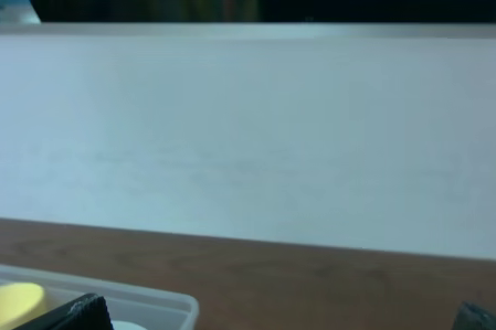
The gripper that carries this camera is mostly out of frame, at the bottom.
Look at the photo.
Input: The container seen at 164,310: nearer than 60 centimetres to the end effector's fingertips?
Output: yes
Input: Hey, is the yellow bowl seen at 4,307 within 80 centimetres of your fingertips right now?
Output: yes
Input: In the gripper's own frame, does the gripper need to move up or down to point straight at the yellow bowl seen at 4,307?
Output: down
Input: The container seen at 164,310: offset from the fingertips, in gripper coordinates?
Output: left: 10.6 centimetres, down: 16.6 centimetres, forward: 19.0 centimetres
